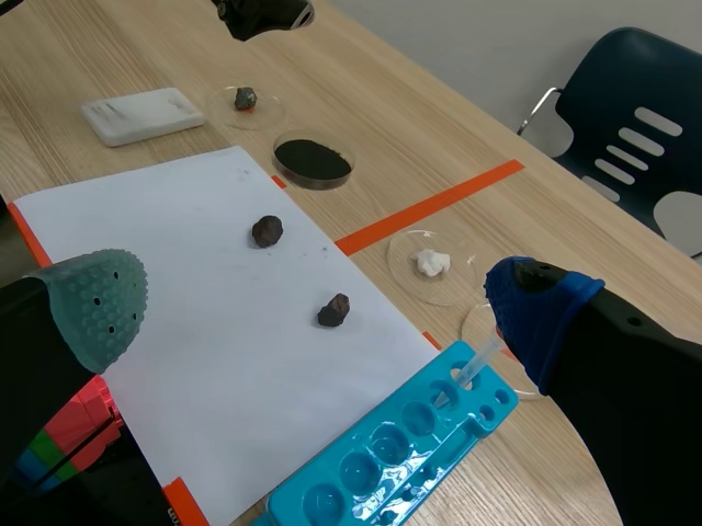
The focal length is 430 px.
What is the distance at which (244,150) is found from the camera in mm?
449

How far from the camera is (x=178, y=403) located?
0.271 m

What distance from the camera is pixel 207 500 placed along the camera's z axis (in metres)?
0.240

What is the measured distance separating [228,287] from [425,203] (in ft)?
0.766

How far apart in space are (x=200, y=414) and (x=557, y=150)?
121.4 cm

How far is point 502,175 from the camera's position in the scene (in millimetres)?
543

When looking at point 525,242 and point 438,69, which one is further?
point 438,69

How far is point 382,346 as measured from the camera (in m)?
0.335

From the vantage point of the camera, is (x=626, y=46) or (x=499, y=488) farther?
(x=626, y=46)

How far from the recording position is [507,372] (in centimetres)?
34.8

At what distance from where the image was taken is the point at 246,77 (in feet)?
1.799

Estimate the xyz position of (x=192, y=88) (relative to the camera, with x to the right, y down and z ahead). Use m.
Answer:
(-0.196, -0.204, 0.503)

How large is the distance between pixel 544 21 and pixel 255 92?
0.887 metres

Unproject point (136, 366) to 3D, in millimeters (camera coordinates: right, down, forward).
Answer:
(-145, 70, 279)

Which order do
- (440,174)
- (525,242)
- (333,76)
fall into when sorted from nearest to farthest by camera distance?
(525,242), (440,174), (333,76)

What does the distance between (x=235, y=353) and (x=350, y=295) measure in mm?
106

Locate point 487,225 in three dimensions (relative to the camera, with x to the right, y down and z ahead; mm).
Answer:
(141, -39, 470)

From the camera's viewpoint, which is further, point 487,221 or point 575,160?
point 575,160

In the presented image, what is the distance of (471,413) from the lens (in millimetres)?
241

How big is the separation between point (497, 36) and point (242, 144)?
3.083 feet

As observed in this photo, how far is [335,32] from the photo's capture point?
71.0 centimetres

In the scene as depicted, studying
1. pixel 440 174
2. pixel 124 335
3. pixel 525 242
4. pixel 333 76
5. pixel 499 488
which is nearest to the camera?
pixel 124 335

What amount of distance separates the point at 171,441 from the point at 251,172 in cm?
26.3
